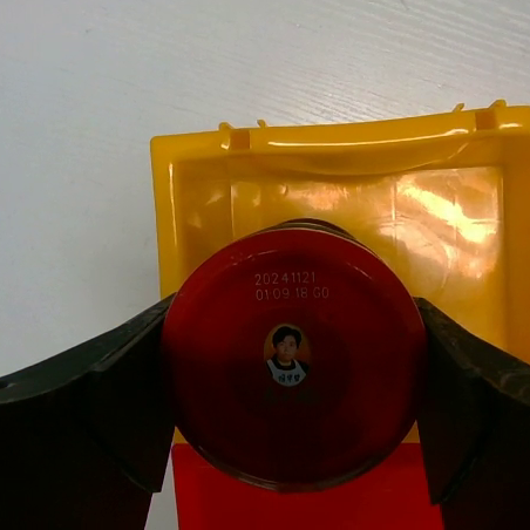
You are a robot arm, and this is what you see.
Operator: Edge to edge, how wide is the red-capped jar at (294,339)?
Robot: About 62 mm.
